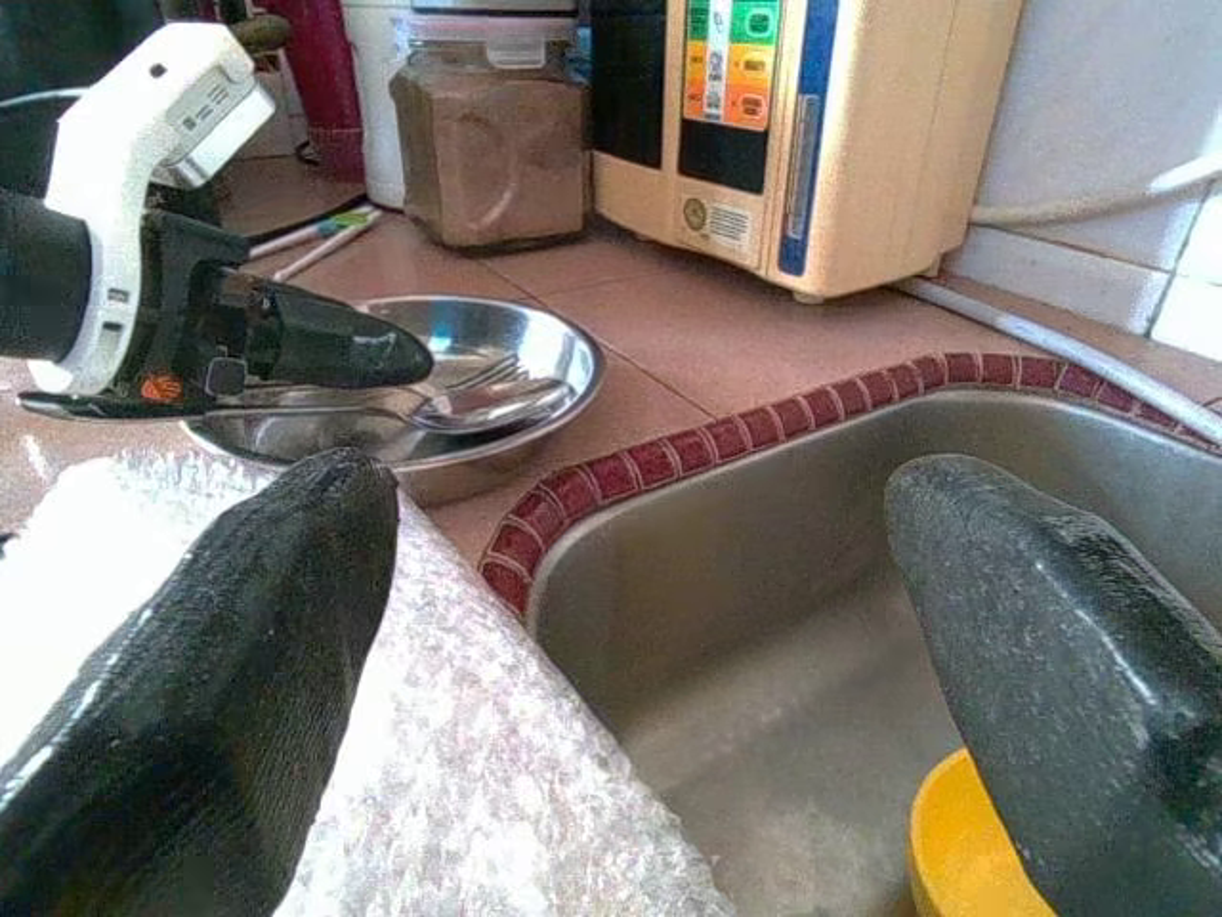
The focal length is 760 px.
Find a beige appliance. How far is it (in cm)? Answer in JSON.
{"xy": [799, 142], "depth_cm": 37.4}
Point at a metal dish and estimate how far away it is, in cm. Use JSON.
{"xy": [468, 333], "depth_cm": 35.2}
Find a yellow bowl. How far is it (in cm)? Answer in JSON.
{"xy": [965, 870], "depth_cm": 28.5}
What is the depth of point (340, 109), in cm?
66.1
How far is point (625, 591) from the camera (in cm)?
31.1
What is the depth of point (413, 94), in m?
0.488
